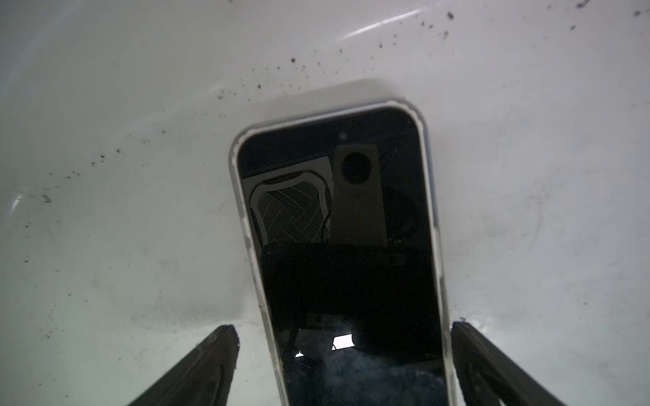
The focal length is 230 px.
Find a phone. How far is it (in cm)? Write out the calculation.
Position in the image: (332, 182)
Edges: (253, 273), (439, 249)
Size in pixels = sqrt((439 - 253)^2 + (273 - 249)^2) = 188 px
Physical size: about 8.0 cm
Depth = focal length * physical size / size in pixels = 230 * 8.0 / 188 = 9.8 cm
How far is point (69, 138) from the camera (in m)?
0.10
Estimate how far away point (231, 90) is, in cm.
9.1
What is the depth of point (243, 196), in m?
0.10
